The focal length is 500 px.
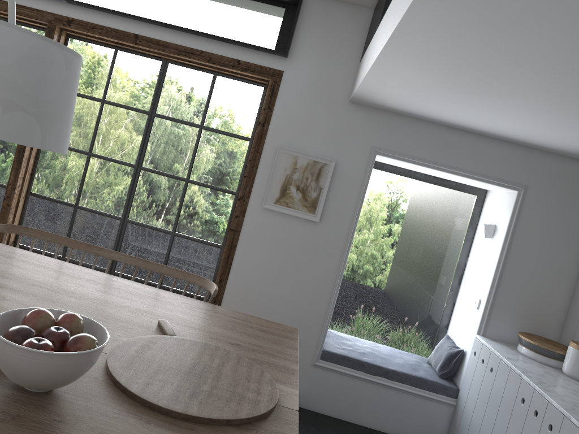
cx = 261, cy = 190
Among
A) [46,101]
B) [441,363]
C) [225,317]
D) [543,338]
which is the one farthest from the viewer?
[441,363]

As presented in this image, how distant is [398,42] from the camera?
2.06 meters

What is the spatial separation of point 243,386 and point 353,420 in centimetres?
239

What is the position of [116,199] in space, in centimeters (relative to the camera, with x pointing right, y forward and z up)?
(-115, 397, -7)

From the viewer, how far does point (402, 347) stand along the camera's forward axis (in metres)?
4.26

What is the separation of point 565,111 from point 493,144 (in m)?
1.19

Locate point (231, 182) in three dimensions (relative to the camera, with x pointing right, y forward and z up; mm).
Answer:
(-227, 3895, 62)

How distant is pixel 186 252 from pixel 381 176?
5.74 ft

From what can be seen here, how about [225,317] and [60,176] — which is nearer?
[225,317]

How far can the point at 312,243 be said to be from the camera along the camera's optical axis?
3713 millimetres

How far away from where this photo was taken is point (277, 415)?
5.24 feet

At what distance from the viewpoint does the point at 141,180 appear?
395 cm

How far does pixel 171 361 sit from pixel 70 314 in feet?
1.39

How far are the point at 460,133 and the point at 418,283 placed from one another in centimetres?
136

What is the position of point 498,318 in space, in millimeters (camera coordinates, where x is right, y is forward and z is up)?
(1729, 3619, -929)

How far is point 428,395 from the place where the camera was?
366 cm

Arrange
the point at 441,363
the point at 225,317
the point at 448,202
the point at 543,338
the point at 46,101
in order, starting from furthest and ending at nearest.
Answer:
the point at 448,202 > the point at 441,363 > the point at 543,338 > the point at 225,317 > the point at 46,101

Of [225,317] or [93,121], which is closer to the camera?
[225,317]

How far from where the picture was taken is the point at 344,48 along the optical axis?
3668 mm

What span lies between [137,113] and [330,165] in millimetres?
1567

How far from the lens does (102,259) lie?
3985mm

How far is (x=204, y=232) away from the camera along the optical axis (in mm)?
3918

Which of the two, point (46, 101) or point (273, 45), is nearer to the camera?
point (46, 101)
